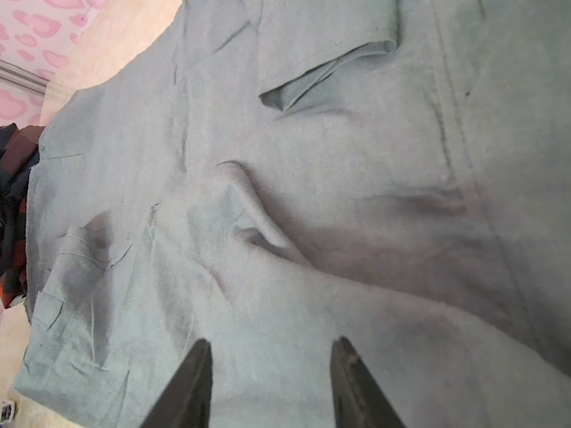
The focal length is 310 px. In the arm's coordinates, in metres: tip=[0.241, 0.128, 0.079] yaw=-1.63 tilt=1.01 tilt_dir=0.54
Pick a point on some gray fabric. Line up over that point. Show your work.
Gray fabric: at (459, 212)
Going straight down, the gripper lands at: (354, 333)
Offset right in the image ≈ 0.049 m
Offset up in the image ≈ 0.045 m
Image right, in the arm's axes = (cos(yaw), sin(yaw)) = (cos(-1.63), sin(-1.63)) = (-0.059, -0.998)
Image up, in the arm's axes = (-sin(yaw), cos(yaw)) = (0.998, -0.059)
Move = offset right * image right + offset up * image up = 0.049 * (-0.059, -0.998) + 0.045 * (0.998, -0.059) = (0.042, -0.052) m
New position = tip + move = (0.241, 0.128) + (0.042, -0.052) = (0.283, 0.076) m
Length of the move = sqrt(0.042^2 + (-0.052)^2) = 0.067 m
Lined up already (within 0.02 m)? 0.067 >= 0.02, so no
